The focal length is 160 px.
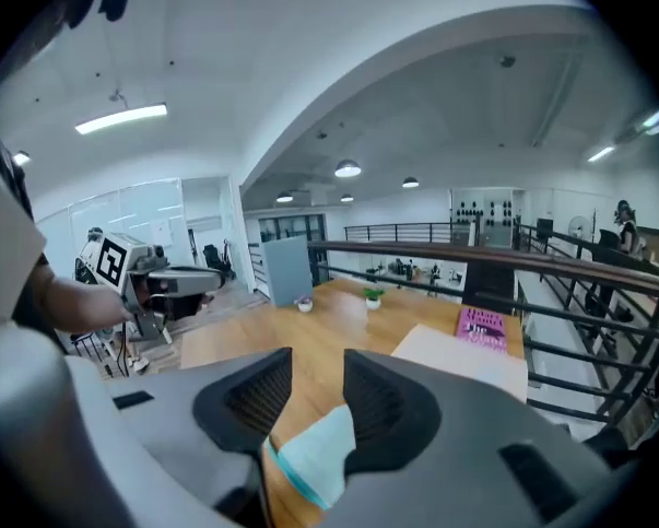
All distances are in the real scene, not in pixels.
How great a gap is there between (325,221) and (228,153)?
5099 mm

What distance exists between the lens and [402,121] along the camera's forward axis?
2.87m

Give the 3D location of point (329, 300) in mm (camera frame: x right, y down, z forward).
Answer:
(1, 182, 820)

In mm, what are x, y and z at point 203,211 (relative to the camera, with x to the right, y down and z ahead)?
(-3671, -1565, 3988)

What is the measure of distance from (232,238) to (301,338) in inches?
136.61

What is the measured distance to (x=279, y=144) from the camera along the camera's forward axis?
1587 millimetres

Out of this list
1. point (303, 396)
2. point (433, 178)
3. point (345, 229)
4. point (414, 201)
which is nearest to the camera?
point (303, 396)

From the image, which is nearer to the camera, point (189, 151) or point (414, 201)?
point (189, 151)

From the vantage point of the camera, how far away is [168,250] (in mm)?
2008

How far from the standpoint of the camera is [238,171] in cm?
259.3

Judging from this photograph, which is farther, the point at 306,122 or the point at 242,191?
the point at 242,191

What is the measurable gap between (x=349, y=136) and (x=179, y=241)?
424.2cm

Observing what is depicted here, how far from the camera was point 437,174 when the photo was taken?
15.242ft

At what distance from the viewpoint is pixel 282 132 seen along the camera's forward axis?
4.500ft

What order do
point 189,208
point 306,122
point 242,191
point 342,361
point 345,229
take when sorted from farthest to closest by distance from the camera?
point 345,229
point 189,208
point 242,191
point 306,122
point 342,361

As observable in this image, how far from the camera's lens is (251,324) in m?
0.65

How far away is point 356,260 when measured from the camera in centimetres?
745.7

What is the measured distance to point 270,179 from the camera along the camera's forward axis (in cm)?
506.8

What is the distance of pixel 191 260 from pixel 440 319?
3.28 m

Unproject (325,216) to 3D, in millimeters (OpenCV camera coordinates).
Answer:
(-186, -2089, 7171)

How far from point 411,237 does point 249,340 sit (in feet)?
22.55

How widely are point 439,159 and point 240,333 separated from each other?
651.8 centimetres
